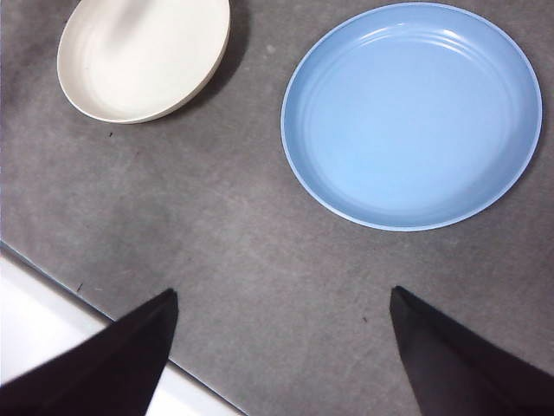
So is the white plate at (143, 56) left of the fingers, or right of them? Answer in JSON.
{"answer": "left"}
Alignment to the blue plate at (413, 113), two components please: lateral and vertical. [centimetres] Answer in JSON. Positive means right and down.
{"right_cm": 11.1, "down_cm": -2.5}
Estimate the distance between the camera and the blue plate at (413, 113). [centimetres] Answer in JSON.
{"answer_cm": 33.8}
what is distance of the white plate at (143, 56) to the camera
[centimetres] Answer in JSON.
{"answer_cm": 43.0}
How much do I need to move up or down, in my own frame, to center the gripper on the white plate at (143, 56)? [centimetres] Answer in JSON. Positive means down.
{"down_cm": -7.0}
